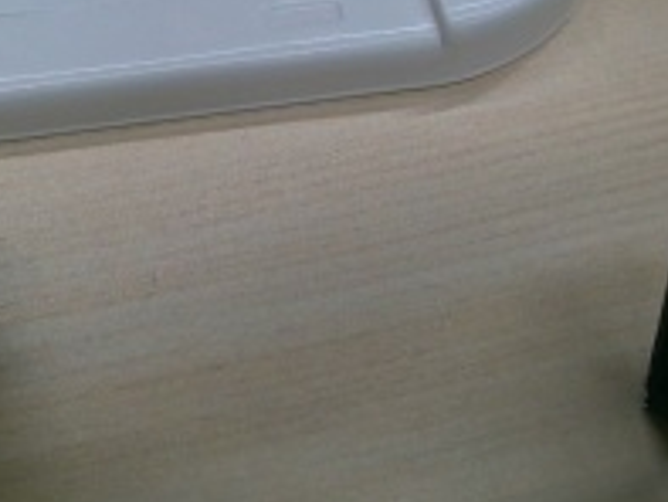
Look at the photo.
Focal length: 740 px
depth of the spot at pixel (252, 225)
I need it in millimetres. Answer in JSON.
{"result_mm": 109}

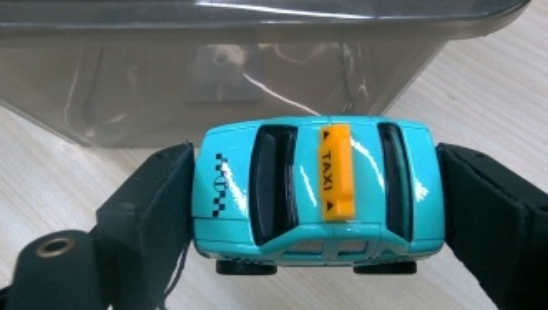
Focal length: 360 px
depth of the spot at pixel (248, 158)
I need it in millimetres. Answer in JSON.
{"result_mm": 85}

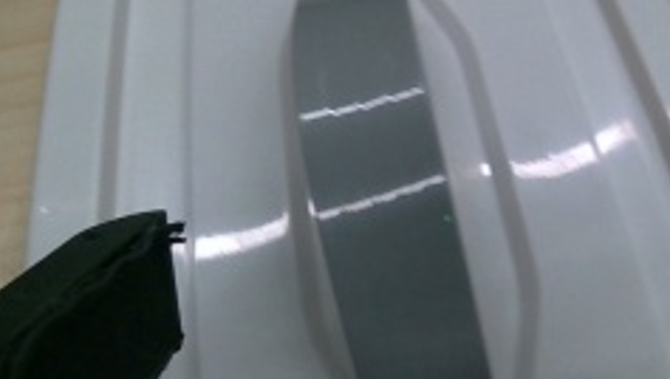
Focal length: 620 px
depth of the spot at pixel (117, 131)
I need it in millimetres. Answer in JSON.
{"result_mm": 166}

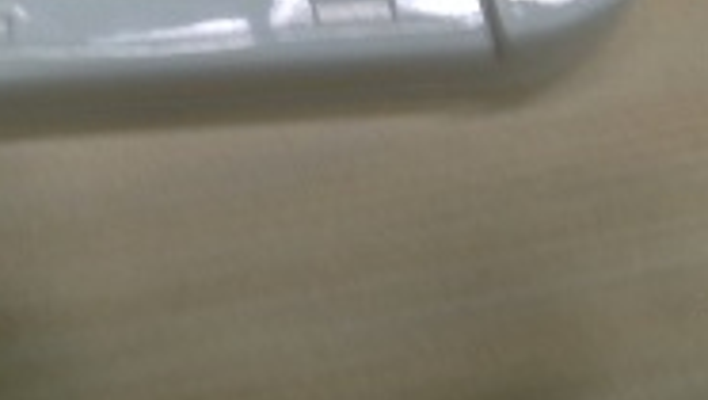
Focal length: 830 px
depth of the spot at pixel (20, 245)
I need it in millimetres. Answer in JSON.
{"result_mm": 109}

